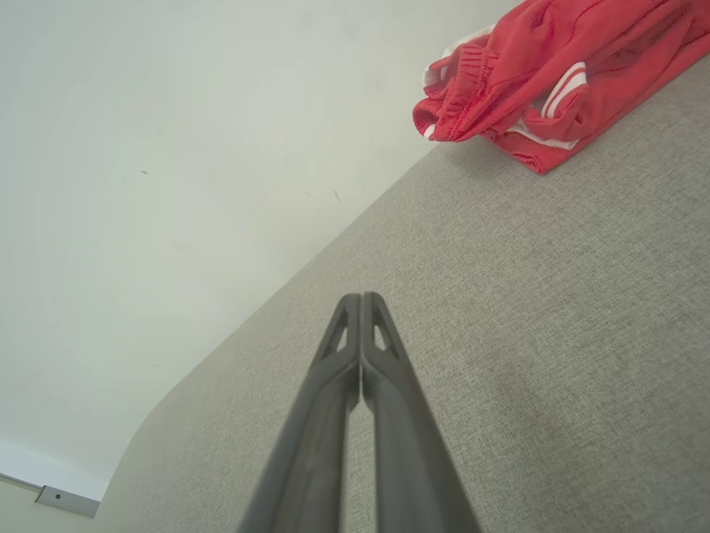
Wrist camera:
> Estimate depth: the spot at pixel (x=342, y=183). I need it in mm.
Approx. 612 mm
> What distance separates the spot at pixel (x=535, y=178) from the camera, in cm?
Approx. 27.2 cm
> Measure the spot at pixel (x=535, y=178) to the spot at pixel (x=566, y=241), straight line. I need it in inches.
Approx. 3.1 in
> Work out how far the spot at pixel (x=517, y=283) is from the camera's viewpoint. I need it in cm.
Approx. 21.6 cm
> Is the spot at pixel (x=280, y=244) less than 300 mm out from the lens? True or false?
False
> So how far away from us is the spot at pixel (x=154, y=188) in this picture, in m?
Approx. 0.618 m
